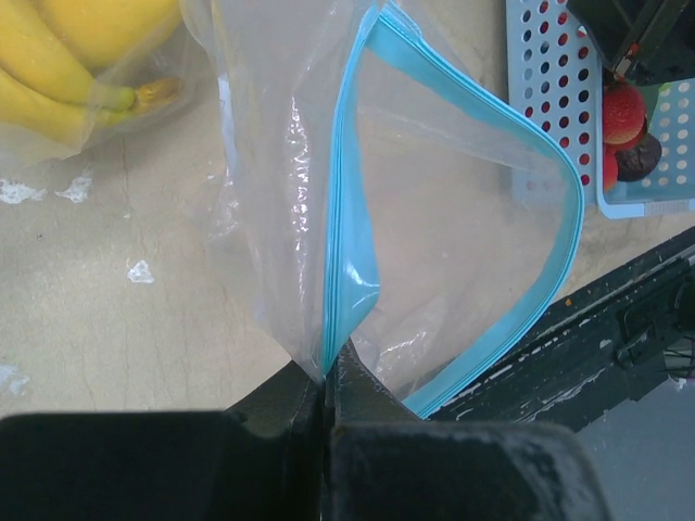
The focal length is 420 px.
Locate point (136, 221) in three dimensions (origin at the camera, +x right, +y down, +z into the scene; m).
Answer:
(-0.155, -0.030, 0.300)

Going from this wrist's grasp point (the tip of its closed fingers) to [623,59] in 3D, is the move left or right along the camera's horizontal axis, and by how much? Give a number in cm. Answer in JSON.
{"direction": "right", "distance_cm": 16.1}

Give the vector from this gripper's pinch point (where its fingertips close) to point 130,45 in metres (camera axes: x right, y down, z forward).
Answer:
(-0.110, -0.142, 0.075)

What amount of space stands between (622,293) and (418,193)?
0.281m

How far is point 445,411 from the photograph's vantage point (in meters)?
0.403

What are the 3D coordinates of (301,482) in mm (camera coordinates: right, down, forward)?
(-7, 29, 56)

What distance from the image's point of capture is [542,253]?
43.2cm

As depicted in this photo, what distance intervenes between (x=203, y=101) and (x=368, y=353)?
0.792 ft

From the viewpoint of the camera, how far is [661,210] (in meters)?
0.343

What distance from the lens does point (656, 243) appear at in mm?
489

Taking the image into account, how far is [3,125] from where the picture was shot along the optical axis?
212mm

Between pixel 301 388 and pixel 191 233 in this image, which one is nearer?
pixel 301 388

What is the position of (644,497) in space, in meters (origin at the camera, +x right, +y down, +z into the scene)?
(0.352, 0.282, 0.505)

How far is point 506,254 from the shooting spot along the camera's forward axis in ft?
1.372

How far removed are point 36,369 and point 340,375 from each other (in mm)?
289

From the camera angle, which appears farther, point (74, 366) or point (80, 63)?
point (74, 366)

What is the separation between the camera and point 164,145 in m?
0.302

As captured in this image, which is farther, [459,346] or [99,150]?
[459,346]

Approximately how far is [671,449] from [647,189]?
33.3cm

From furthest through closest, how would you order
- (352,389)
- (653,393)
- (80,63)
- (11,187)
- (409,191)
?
(653,393) > (409,191) > (11,187) > (80,63) > (352,389)

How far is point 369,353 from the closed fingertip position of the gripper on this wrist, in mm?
231

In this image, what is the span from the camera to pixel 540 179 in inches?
16.22

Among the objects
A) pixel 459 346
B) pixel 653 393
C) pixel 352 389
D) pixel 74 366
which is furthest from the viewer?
pixel 653 393

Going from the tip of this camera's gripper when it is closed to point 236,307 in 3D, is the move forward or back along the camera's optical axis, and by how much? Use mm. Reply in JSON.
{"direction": "forward", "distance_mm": 181}

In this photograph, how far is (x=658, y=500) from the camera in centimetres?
51.4

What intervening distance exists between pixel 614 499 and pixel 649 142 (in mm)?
401

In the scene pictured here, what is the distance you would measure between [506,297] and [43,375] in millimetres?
393
